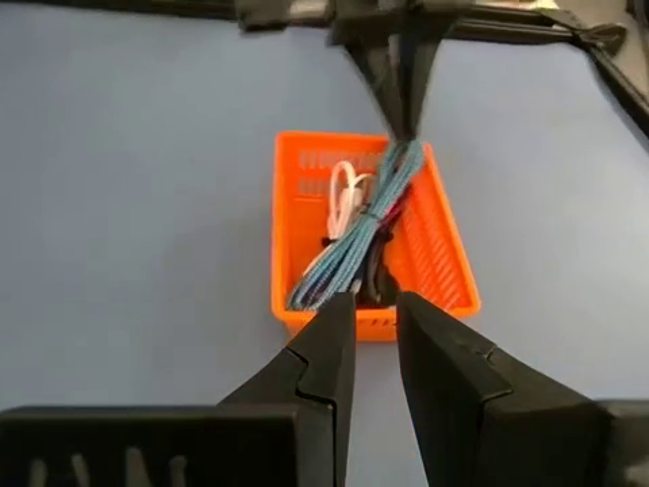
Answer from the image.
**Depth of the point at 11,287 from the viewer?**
Approx. 28.1 centimetres

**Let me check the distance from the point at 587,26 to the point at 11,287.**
Approx. 70.3 centimetres

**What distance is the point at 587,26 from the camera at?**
Approx. 57.4 centimetres

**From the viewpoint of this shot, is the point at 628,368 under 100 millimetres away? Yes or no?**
No

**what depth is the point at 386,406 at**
Approx. 25.5 centimetres

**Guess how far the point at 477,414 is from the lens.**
Approx. 6.0 centimetres

